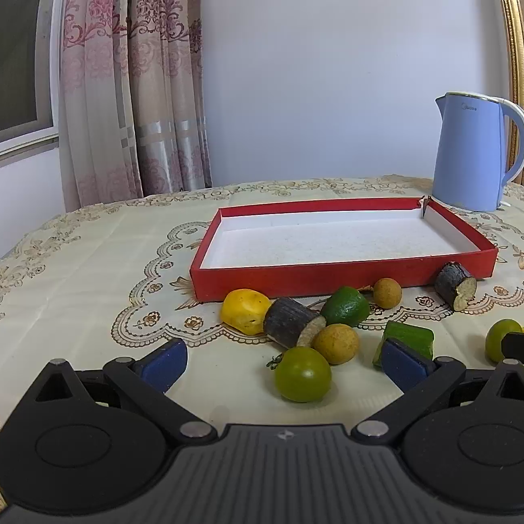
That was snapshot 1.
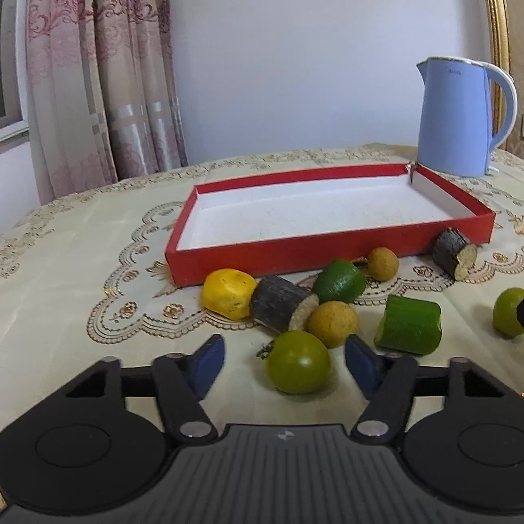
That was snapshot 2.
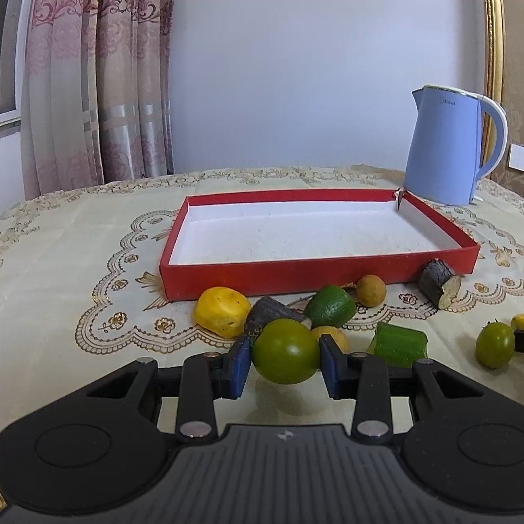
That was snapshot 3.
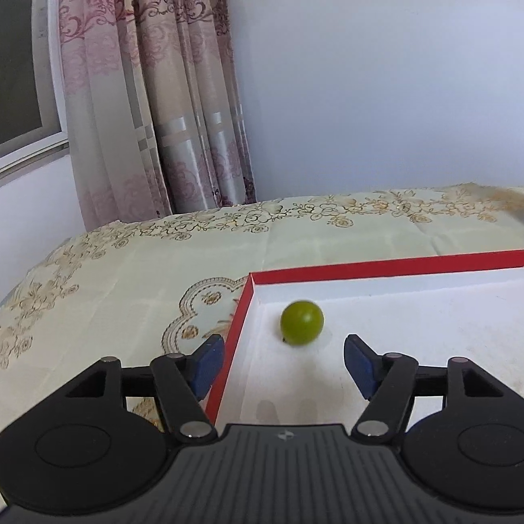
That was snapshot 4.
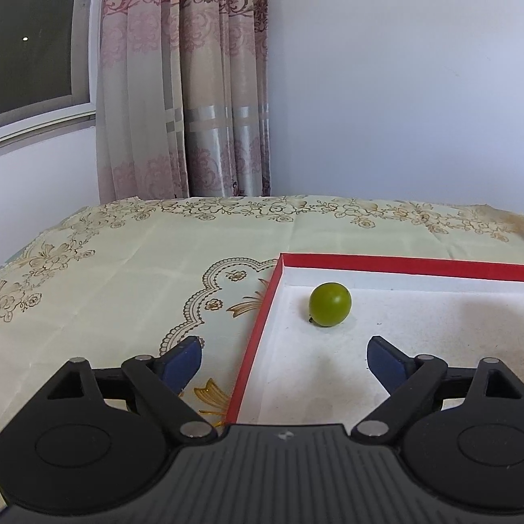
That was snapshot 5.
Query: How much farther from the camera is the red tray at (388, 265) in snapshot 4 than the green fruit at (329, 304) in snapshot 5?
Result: 1.5 inches
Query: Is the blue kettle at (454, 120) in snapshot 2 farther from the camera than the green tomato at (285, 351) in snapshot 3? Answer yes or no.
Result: yes
